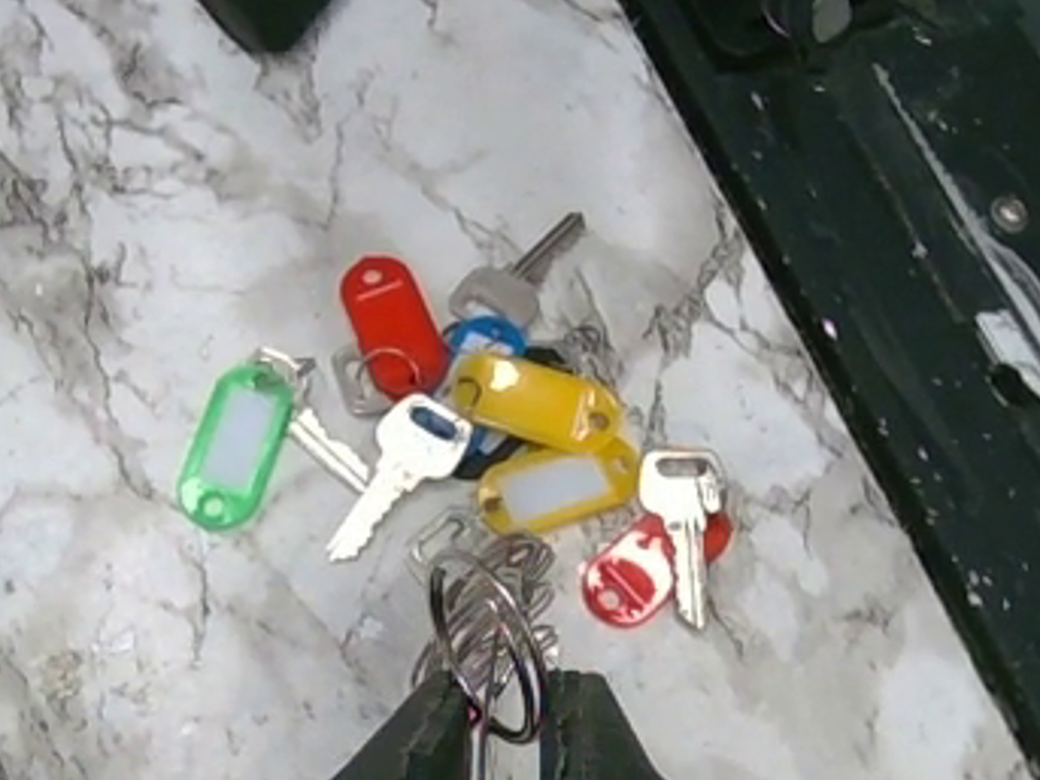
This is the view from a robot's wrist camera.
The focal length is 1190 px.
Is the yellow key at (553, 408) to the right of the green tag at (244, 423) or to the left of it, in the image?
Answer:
right
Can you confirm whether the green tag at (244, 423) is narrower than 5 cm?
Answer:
yes
